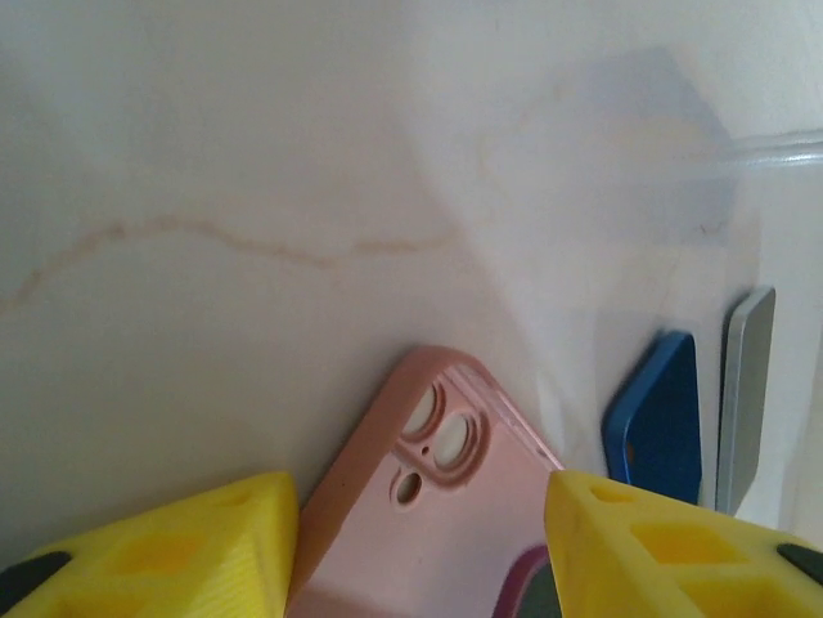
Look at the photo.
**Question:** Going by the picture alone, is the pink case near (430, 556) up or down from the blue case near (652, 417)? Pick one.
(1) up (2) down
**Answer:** (2)

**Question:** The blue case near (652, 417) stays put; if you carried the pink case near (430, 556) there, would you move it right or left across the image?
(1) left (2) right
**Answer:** (2)

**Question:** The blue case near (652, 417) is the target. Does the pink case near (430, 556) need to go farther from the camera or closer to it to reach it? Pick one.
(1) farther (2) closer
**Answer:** (1)

